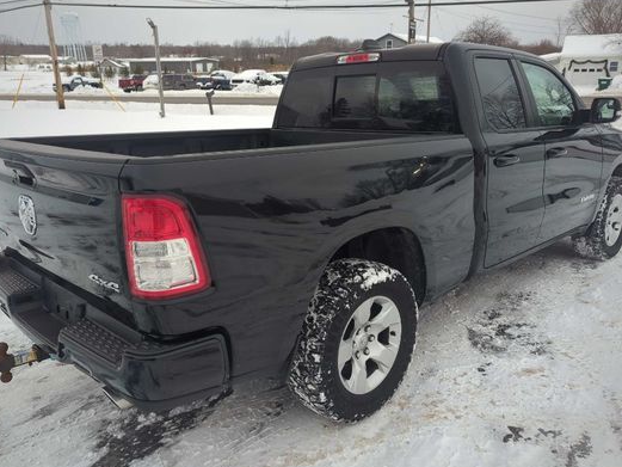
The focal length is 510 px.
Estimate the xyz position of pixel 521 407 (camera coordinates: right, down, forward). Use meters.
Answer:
(1.11, 0.92, 2.71)

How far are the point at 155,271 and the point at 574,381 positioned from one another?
8.03 ft

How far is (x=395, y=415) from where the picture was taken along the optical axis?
2.70m

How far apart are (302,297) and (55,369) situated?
1939 mm

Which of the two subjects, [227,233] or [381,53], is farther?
[381,53]

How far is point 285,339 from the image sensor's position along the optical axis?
2268mm

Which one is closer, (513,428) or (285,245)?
(285,245)

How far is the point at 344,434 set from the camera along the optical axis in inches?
101

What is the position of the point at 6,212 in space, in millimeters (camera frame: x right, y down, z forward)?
(-1598, -114, 2681)

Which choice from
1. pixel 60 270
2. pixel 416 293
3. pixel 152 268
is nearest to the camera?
pixel 152 268

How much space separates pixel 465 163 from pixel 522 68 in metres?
1.26

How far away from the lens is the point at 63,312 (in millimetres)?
2418

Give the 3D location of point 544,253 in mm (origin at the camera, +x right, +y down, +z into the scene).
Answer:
(2392, 206, 5171)

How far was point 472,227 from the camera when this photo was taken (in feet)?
10.3

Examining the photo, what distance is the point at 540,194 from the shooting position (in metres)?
3.65

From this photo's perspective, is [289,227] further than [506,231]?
No

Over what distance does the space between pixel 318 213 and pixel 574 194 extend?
2800 millimetres

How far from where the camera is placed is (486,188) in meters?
3.15

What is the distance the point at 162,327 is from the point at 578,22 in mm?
88978

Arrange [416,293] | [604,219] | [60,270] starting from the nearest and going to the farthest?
[60,270]
[416,293]
[604,219]

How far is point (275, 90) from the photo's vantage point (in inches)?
1703

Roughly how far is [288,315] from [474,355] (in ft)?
5.20

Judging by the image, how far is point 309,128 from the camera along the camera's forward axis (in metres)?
3.92
